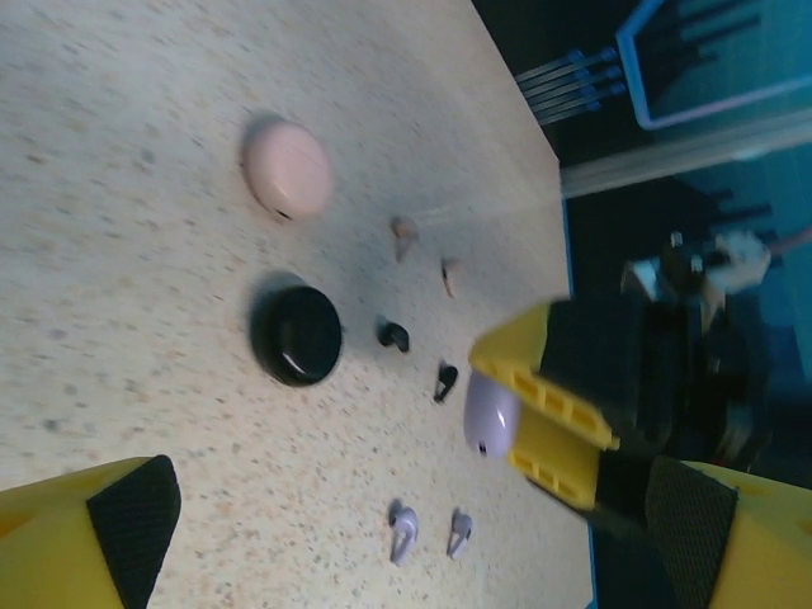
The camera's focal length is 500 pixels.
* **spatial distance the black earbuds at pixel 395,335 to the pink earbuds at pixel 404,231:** 8.0 cm
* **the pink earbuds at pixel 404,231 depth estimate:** 35.1 cm
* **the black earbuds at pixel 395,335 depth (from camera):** 31.4 cm
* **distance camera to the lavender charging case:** 19.7 cm
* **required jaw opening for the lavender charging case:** 2.3 cm
